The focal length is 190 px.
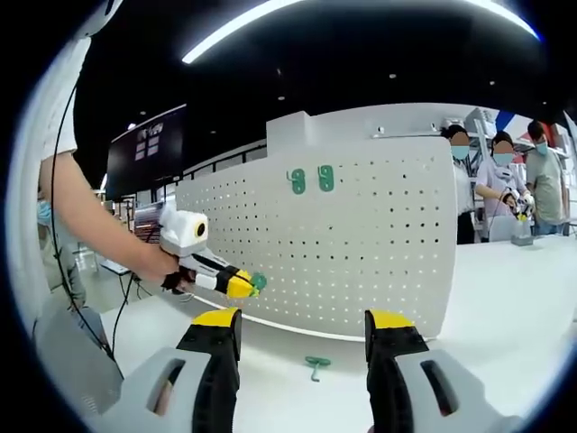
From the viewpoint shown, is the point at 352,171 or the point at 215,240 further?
the point at 215,240

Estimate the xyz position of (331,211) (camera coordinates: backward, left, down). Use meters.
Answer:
(-0.318, -0.055, -0.016)

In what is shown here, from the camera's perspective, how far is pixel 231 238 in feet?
1.386

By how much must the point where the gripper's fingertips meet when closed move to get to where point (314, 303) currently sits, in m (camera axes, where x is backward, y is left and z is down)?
(-0.221, -0.019, 0.106)

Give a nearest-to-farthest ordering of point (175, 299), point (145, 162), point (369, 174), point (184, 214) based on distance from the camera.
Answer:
point (184, 214) → point (369, 174) → point (175, 299) → point (145, 162)

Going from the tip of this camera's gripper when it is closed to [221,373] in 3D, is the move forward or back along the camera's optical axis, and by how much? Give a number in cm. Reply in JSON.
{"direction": "back", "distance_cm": 7.4}

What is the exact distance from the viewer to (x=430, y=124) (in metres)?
2.019

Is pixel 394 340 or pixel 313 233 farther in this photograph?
pixel 313 233

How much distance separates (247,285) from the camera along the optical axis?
0.265 meters

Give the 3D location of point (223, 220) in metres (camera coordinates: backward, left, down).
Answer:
(-0.429, 0.179, -0.002)

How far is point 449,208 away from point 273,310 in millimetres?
402

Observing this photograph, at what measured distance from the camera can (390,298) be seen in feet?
0.938

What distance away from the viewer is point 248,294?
0.863 feet

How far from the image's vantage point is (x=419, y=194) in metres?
0.253

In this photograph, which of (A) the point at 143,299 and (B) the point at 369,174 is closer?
(B) the point at 369,174

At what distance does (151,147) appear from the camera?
617 mm

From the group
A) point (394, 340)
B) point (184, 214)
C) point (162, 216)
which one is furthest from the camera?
point (184, 214)

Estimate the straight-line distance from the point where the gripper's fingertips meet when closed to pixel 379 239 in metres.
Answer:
0.201

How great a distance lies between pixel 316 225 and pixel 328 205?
4.0 centimetres

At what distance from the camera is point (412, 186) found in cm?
25.7

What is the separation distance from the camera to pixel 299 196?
33.9cm

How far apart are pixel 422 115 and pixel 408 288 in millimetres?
2936

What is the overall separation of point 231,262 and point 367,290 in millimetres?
311

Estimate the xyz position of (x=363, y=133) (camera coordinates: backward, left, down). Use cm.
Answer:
(-249.8, -95.9, -128.8)

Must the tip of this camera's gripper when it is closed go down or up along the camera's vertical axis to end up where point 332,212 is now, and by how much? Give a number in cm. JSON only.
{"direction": "up", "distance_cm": 7.0}

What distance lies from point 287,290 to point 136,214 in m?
0.986

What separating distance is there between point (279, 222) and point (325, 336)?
0.841ft
